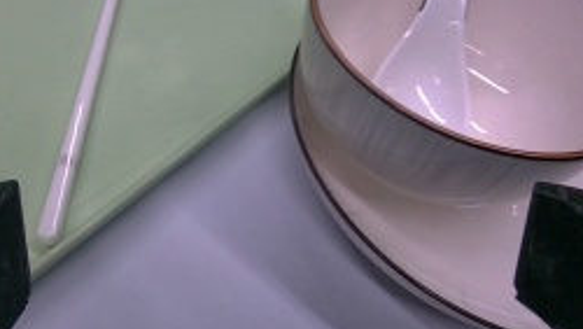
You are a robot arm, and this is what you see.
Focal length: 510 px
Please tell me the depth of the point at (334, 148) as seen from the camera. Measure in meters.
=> I'd estimate 0.188 m.
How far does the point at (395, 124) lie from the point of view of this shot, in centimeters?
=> 15.5 cm from the camera.
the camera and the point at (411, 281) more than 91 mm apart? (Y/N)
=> Y.
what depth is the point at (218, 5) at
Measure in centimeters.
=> It's about 26.3 cm away.
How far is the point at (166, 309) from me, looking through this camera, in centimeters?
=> Depth: 17.0 cm.
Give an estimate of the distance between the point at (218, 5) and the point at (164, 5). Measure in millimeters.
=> They're about 28 mm apart.
